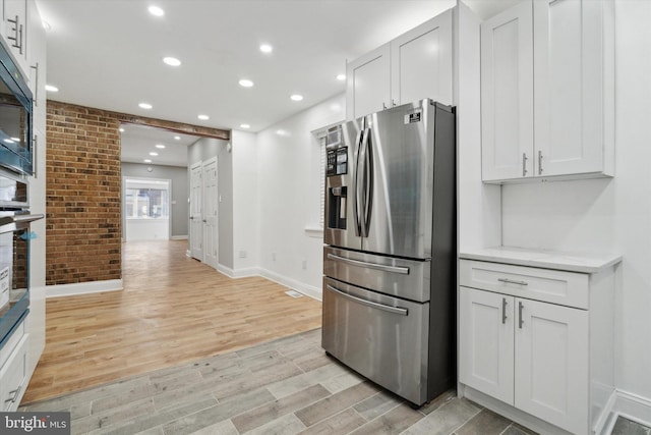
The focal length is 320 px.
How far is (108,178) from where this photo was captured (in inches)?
178

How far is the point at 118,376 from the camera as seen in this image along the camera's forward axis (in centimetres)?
221

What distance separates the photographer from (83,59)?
302 cm

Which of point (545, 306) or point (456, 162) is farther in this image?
point (456, 162)

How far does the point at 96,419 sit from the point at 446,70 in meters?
2.90

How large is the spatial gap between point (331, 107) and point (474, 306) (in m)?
2.93

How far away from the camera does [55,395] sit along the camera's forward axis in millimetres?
1961

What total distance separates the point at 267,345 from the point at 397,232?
5.18 ft

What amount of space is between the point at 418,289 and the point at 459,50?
1.49m

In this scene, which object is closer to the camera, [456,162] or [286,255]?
[456,162]

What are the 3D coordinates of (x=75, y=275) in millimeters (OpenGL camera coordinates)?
(-3421, -794, -4324)

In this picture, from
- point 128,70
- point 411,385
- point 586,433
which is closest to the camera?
point 586,433

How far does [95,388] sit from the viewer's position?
2.05 meters

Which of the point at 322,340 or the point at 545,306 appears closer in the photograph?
the point at 545,306

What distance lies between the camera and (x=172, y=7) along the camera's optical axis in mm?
2256

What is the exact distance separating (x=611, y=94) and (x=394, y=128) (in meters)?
1.21

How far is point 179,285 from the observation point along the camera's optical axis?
191 inches

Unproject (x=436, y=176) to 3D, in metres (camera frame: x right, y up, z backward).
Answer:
(0.66, 0.24, -1.87)

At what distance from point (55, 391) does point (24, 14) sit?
89.6 inches

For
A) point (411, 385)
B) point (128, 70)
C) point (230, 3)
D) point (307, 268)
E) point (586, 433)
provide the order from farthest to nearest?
1. point (307, 268)
2. point (128, 70)
3. point (230, 3)
4. point (411, 385)
5. point (586, 433)

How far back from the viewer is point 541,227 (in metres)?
2.14

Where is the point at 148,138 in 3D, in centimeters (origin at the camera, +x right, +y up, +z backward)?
(-381, 170, -677)

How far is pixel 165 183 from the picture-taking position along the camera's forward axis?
11.6m
